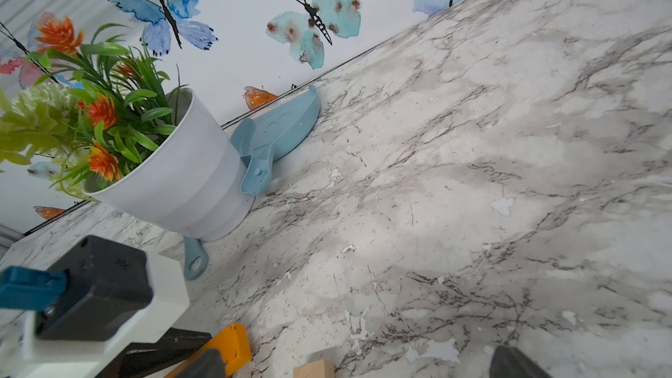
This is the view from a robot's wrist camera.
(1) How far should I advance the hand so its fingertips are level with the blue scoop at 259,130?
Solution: Something like 36.2 cm.
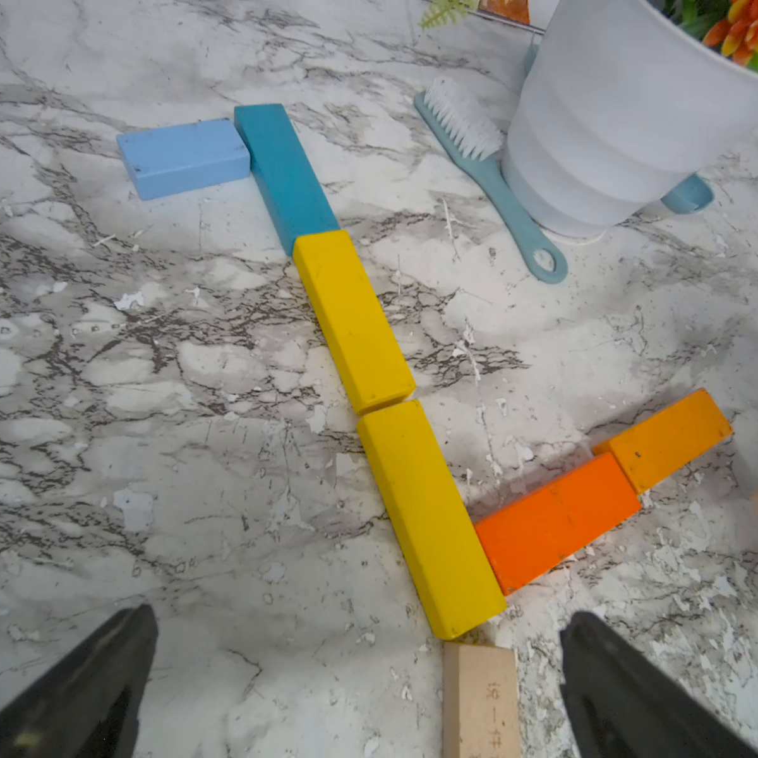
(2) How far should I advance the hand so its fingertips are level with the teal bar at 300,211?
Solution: Something like 17.6 cm.
